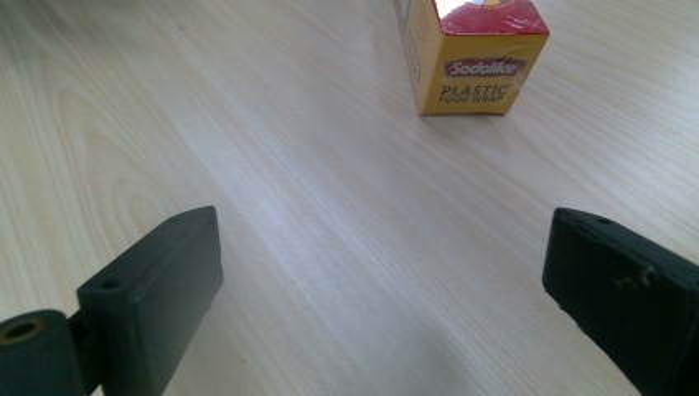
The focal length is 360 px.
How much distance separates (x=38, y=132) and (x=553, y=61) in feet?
1.008

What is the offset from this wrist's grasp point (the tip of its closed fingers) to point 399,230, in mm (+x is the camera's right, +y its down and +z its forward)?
(14, 8, 52)

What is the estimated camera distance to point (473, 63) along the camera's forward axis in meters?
0.174

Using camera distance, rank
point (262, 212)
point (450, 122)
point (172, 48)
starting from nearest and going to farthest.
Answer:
point (262, 212) → point (450, 122) → point (172, 48)

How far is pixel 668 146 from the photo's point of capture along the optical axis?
200 millimetres

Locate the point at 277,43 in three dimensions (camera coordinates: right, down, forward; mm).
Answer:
(-46, -101, 234)

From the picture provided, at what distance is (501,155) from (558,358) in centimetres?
10.0

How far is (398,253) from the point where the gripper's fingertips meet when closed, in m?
0.051

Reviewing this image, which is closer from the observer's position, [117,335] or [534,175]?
[117,335]

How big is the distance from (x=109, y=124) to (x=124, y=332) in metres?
0.174

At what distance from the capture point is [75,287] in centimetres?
14.5

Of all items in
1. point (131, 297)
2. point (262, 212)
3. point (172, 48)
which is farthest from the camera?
point (172, 48)

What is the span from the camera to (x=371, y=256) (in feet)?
0.515

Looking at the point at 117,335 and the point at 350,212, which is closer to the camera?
the point at 117,335

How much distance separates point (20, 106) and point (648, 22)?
1.369 ft

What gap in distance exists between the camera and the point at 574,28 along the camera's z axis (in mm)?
257

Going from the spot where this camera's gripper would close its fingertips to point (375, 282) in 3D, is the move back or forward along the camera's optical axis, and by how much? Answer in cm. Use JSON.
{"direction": "forward", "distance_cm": 3.8}

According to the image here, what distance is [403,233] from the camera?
164mm

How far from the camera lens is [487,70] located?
177mm

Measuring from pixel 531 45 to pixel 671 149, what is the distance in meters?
0.109

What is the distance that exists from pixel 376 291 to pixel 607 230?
0.090 m

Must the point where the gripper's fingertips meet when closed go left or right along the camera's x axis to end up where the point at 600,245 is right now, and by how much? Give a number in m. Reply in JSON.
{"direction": "right", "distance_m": 0.044}

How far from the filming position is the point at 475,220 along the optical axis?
169 mm

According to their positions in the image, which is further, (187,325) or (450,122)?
(450,122)

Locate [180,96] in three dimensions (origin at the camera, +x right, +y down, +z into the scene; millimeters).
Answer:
(-97, -58, 205)

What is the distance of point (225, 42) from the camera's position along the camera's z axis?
0.764 feet

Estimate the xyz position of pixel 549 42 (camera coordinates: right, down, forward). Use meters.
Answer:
(0.139, -0.108, 0.247)
